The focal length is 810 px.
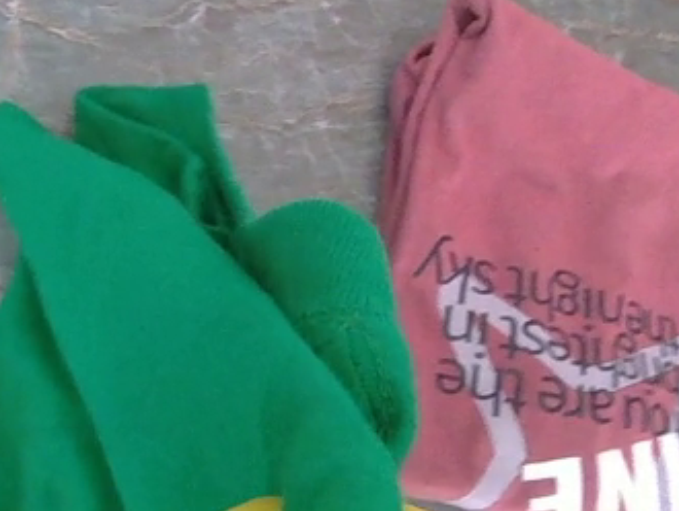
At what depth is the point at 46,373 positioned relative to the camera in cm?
24.9

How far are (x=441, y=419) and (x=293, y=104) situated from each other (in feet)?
0.444

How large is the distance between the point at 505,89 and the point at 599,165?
0.059 m

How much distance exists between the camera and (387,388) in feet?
0.339

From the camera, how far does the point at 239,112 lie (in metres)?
0.311

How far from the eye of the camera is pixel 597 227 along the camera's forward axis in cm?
33.7

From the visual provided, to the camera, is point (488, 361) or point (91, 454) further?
point (488, 361)

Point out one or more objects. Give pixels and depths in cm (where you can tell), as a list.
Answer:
- maroon shirt (595, 305): 33.4 cm
- green shirt (163, 411)

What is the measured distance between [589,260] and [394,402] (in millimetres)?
253

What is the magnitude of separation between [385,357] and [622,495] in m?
0.250

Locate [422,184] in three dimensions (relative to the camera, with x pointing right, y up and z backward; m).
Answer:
(0.031, 0.027, -0.305)

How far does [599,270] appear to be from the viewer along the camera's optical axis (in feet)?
1.107

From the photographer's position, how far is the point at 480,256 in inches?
12.45

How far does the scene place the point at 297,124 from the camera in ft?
1.049

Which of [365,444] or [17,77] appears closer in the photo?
[365,444]

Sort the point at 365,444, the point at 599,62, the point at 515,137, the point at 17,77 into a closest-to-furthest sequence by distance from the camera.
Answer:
the point at 365,444, the point at 17,77, the point at 515,137, the point at 599,62

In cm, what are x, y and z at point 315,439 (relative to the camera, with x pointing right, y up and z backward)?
(-0.3, -2.0, -8.8)

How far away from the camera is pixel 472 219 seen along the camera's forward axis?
313mm
